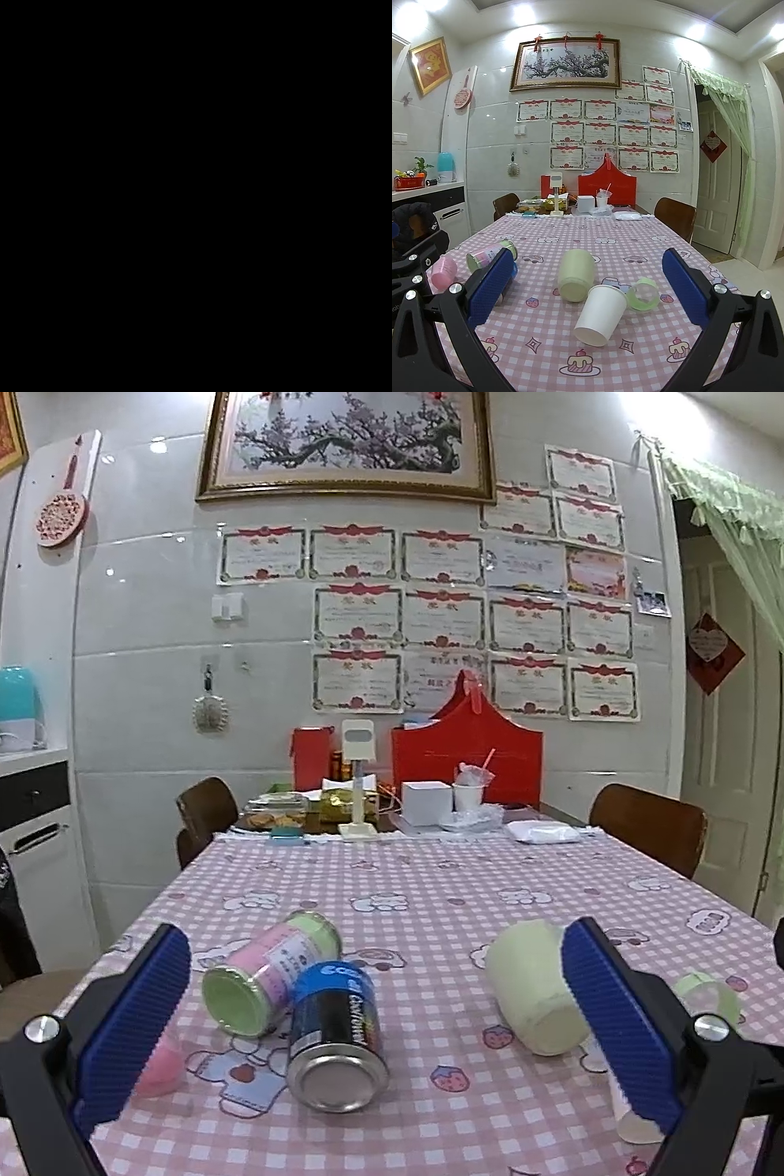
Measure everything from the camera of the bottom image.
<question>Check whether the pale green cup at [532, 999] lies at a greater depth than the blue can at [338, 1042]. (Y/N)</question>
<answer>Y.</answer>
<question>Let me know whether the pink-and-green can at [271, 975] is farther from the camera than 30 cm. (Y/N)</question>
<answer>Y.</answer>
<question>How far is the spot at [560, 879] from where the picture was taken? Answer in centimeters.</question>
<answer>74</answer>
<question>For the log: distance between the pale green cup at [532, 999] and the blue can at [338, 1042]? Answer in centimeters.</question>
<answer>15</answer>
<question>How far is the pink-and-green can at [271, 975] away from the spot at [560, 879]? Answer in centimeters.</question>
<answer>53</answer>
